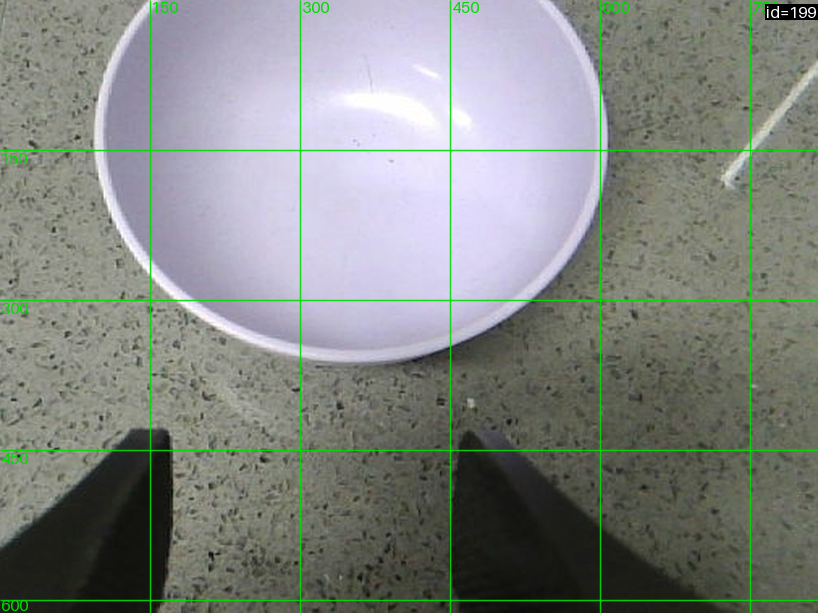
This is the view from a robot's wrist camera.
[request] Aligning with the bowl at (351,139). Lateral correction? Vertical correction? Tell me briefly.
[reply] Roughly 1.3 cm to the right and 2.3 cm up.
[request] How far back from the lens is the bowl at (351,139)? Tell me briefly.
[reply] The camera is 26.4 cm from the bowl at (351,139).
